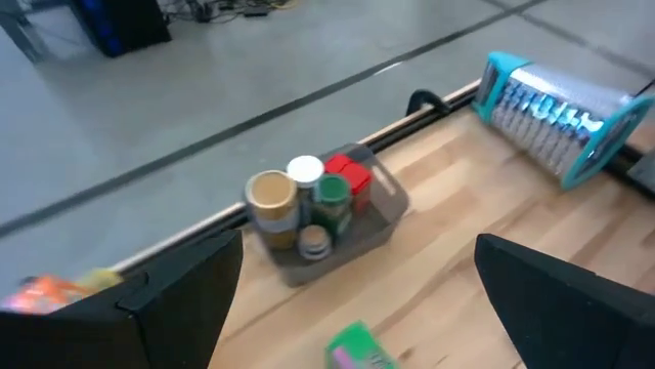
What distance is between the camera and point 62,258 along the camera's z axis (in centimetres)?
139.9

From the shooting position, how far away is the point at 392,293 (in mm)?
444

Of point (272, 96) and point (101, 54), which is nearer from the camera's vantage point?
point (272, 96)

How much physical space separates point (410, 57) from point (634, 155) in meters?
1.906

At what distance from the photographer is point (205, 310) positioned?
8.3 cm

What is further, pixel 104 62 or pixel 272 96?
pixel 104 62

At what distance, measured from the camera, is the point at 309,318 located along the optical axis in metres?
0.425

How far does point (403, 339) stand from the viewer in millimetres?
409

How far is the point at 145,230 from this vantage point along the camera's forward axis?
1482 mm

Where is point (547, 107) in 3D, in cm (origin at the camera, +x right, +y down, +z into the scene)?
(33.6, -12.5, 50.9)

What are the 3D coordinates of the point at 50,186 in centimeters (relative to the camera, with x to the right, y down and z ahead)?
(-139.3, -1.0, 163.3)

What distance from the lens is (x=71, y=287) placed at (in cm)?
34.7

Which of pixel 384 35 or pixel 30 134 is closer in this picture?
pixel 30 134

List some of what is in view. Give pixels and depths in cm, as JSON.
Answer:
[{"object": "green box", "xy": [357, 347], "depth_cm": 29.1}]

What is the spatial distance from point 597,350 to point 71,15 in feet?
11.761

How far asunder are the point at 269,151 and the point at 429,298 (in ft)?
4.735

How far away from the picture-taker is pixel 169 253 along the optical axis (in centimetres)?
46.4

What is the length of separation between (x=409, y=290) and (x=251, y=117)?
5.515 feet
